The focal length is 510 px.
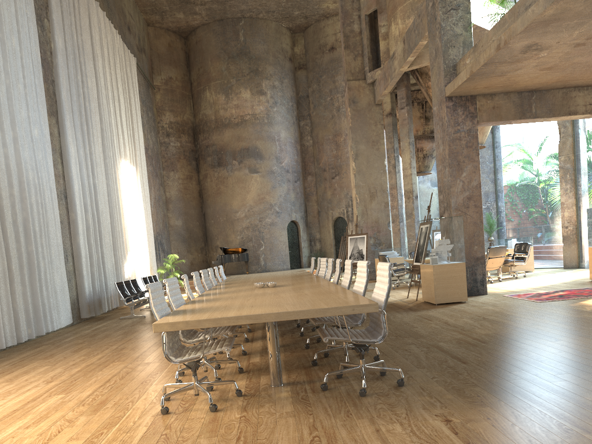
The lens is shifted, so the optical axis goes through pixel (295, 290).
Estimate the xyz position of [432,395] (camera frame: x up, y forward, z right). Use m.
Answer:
(-0.80, 3.85, 1.04)

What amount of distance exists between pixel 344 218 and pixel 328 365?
19.3 metres

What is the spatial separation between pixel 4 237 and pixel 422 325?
6.68 m

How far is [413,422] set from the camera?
3.31 metres

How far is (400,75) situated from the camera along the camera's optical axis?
13.8m

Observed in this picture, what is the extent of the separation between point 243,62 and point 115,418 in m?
21.5

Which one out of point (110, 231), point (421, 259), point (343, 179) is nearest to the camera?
point (110, 231)

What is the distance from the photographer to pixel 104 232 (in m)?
13.2

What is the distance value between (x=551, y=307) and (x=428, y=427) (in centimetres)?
540

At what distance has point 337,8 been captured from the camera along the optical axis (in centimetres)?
2221

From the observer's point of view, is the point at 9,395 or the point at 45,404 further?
the point at 9,395

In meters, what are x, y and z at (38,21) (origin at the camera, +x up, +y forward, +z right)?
(5.64, 10.65, -5.40)

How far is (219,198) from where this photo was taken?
23.3 meters

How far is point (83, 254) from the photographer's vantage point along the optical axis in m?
11.6

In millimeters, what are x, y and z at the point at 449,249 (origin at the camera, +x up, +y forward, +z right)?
(2342, 28855, 8717)

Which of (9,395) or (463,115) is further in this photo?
(463,115)

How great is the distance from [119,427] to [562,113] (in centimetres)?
993

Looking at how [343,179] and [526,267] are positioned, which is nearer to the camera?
[526,267]

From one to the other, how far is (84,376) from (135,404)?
164cm

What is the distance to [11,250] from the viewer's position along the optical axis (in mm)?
8254

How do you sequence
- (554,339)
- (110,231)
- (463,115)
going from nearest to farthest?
1. (554,339)
2. (463,115)
3. (110,231)

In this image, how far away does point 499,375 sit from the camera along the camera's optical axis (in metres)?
4.25

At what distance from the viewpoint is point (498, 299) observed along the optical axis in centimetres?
911
